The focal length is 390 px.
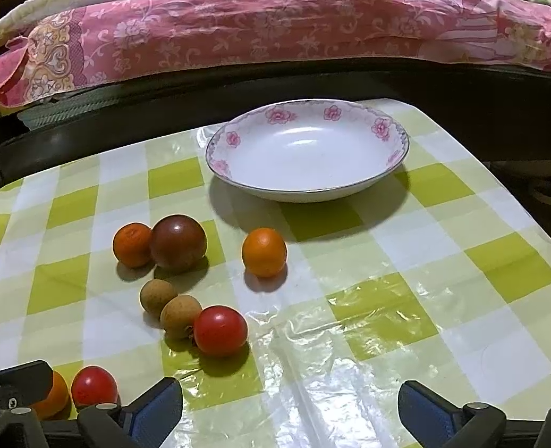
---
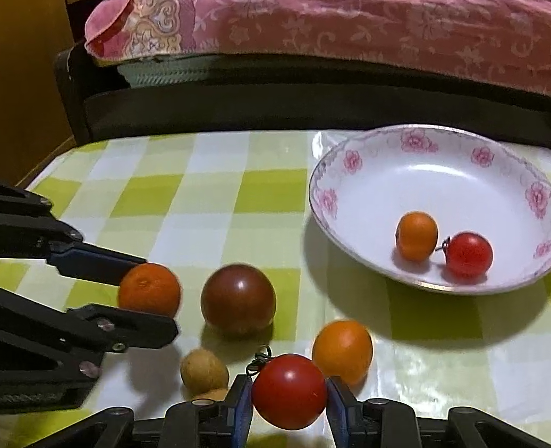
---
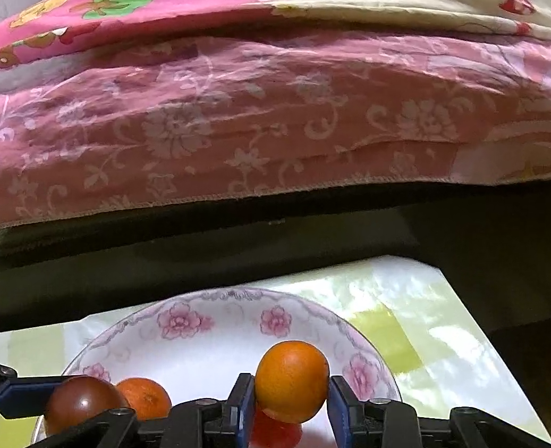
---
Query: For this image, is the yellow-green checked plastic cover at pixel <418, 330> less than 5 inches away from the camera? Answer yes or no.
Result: no
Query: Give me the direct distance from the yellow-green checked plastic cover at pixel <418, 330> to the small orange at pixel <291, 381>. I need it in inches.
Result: 4.8 inches
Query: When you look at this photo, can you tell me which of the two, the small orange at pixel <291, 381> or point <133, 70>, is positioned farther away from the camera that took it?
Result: point <133, 70>
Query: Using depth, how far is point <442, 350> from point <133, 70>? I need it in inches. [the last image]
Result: 10.5 inches
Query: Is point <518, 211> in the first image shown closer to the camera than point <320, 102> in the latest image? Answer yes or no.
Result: no
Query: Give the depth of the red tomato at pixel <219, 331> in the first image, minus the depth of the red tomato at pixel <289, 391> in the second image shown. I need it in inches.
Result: 3.4 inches
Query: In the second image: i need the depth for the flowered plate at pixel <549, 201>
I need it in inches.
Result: 9.2 inches
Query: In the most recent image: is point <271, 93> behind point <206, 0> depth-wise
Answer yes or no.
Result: no
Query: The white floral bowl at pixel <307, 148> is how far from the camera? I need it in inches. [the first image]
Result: 15.4 inches
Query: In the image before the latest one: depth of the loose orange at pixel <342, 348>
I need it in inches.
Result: 7.1 inches
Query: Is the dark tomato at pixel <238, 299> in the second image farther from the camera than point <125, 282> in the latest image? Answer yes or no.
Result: no
